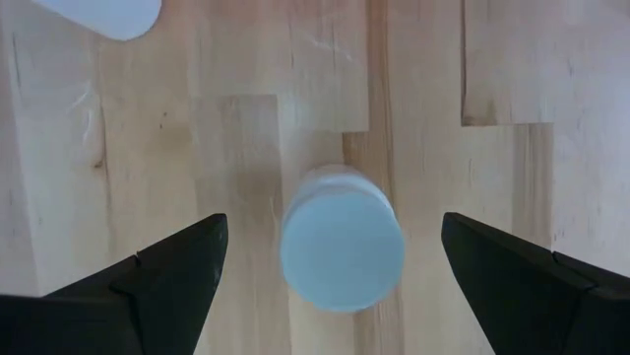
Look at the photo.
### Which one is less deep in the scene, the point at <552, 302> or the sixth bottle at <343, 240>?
Pretty sure it's the point at <552, 302>.

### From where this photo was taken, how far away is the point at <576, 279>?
I'd estimate 6.4 cm.

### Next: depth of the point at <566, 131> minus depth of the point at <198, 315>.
About 6.9 cm further away.

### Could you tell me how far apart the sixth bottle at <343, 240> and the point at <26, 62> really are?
About 18.3 cm apart.

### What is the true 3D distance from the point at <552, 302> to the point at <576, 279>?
~0.7 cm

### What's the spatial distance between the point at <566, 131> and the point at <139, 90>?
Looks like 21.0 cm.

